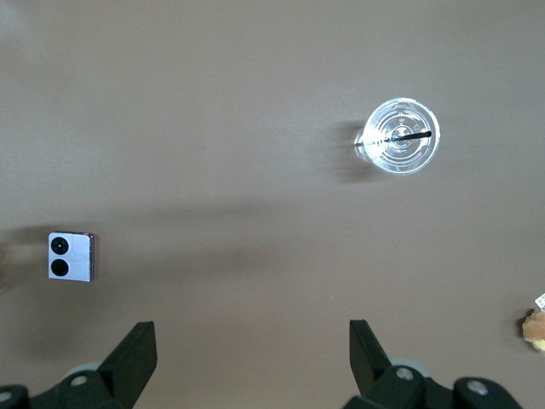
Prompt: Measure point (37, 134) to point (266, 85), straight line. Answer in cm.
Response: Close to 40.8 cm.

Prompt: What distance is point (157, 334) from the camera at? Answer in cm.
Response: Looks like 60.2 cm.

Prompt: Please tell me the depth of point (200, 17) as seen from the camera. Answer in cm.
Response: Looks like 54.1 cm.

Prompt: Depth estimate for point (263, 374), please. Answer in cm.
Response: Estimated at 60.3 cm.

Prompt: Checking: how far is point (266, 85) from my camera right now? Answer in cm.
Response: Somewhere near 54.9 cm.

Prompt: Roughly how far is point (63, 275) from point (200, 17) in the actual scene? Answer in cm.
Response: It comes to 50.4 cm.

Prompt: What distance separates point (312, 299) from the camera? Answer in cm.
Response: Maybe 58.6 cm.

